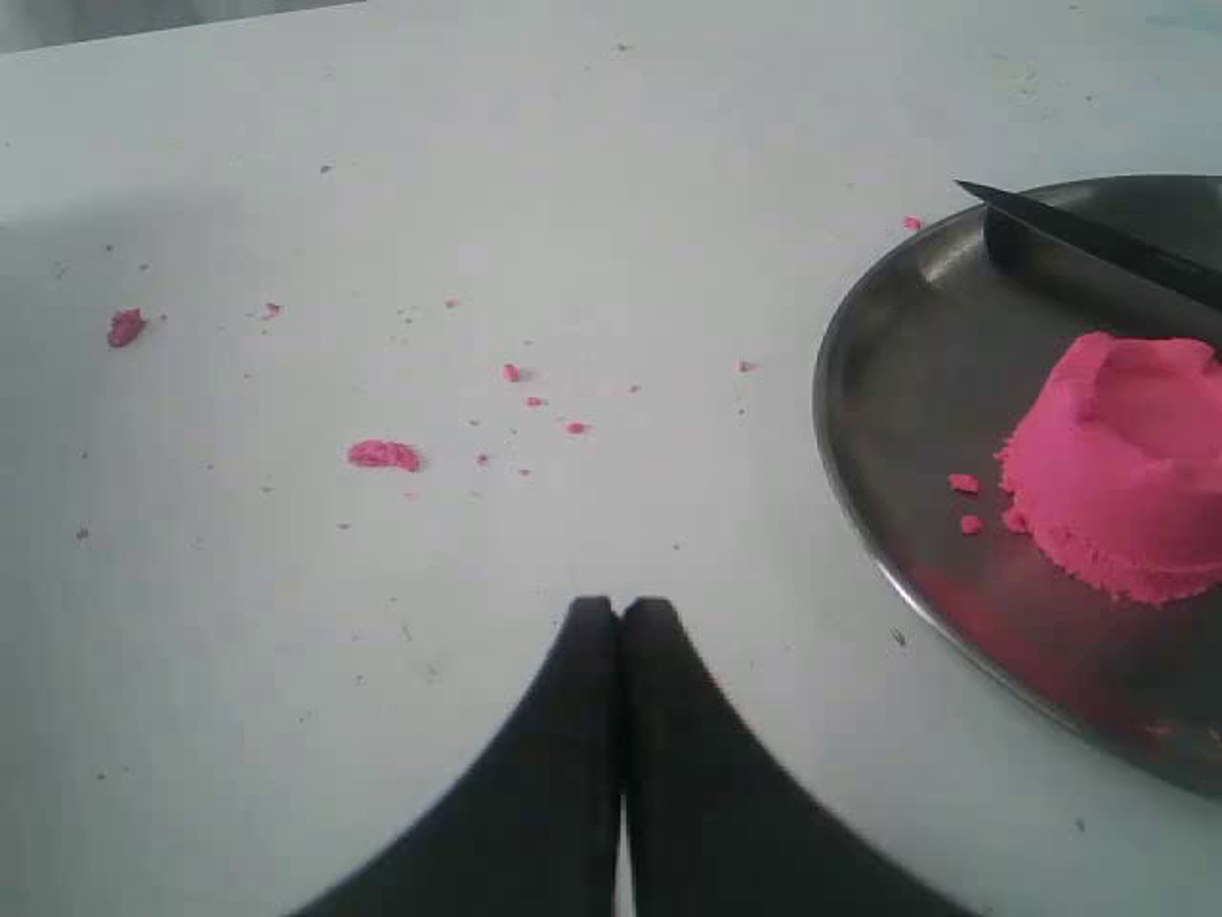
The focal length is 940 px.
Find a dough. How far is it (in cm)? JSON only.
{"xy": [1125, 465], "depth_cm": 24.6}
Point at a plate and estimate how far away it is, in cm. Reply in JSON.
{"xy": [869, 480], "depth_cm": 29.6}
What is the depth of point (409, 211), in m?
0.45
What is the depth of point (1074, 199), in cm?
37.3
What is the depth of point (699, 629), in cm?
26.9
